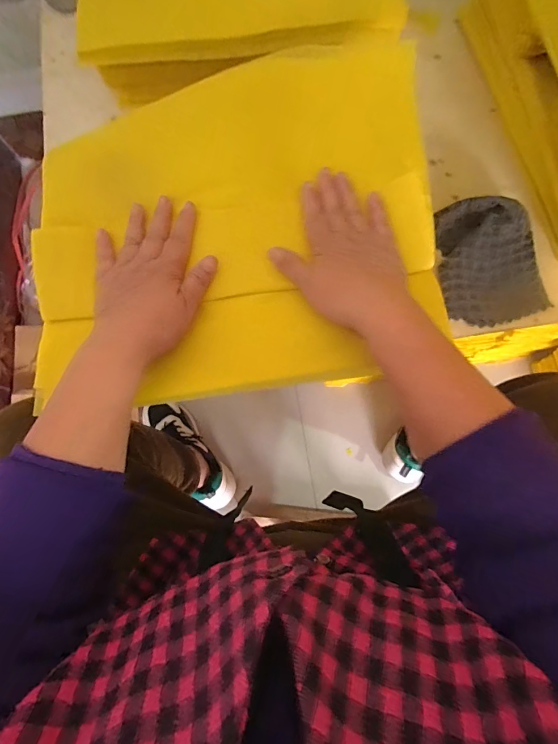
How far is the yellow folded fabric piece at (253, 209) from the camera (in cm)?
36.3
